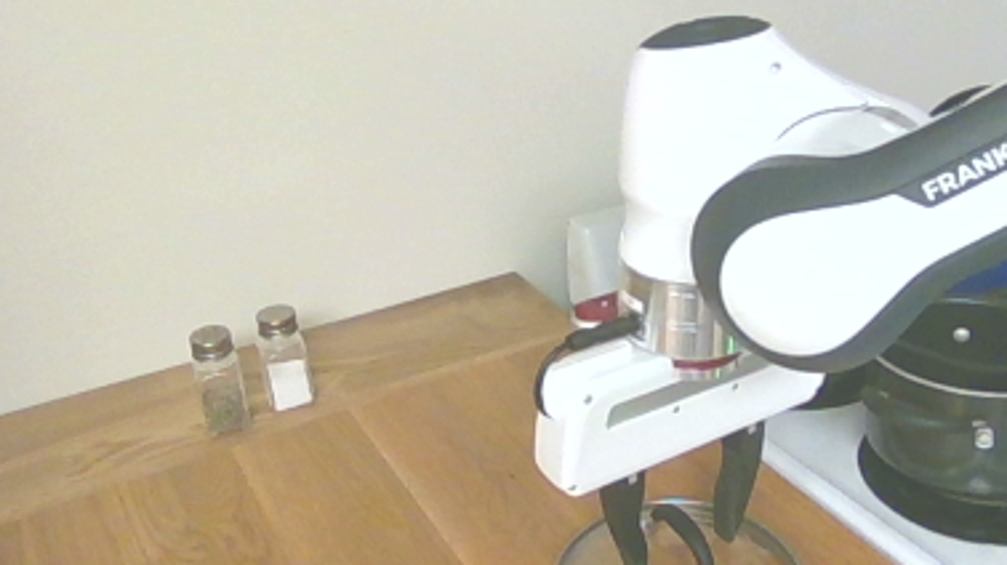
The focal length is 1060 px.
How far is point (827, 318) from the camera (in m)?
0.443
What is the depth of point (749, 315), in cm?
45.7
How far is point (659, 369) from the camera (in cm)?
59.8
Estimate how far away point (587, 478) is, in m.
0.598
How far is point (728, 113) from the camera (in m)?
0.529
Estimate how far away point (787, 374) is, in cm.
66.3
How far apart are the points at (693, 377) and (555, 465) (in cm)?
9.6
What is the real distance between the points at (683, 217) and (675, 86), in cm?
6.8
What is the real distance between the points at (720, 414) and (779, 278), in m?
0.217
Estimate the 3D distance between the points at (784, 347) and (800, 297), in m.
0.028
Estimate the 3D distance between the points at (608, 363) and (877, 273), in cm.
19.5
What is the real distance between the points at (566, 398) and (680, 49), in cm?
19.6
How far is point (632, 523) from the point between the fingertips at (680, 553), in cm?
7.1
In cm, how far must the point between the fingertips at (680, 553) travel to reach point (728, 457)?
7.2
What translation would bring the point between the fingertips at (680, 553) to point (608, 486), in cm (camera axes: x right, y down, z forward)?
-4.8, -5.5, -5.4
